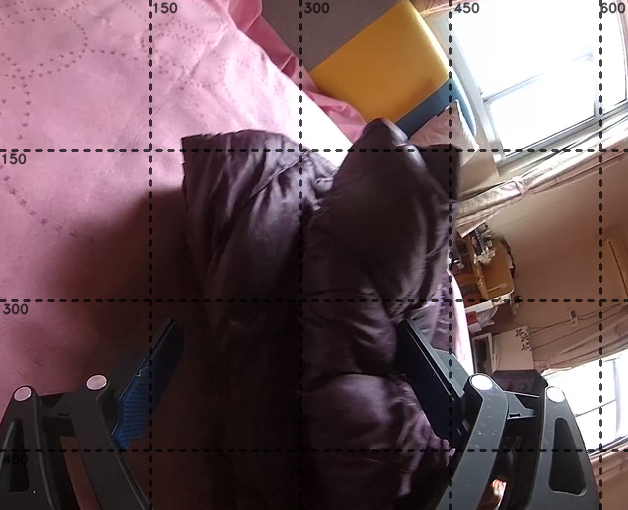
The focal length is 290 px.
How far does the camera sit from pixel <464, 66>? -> 1104 millimetres
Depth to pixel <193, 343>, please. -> 155 millimetres
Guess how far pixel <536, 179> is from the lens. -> 1445 millimetres
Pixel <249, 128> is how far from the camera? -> 258 millimetres
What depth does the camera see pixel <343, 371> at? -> 104 millimetres
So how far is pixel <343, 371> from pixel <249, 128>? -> 236 millimetres
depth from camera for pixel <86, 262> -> 115 millimetres
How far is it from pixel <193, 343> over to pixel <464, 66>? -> 1612 millimetres
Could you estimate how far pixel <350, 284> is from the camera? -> 109 millimetres
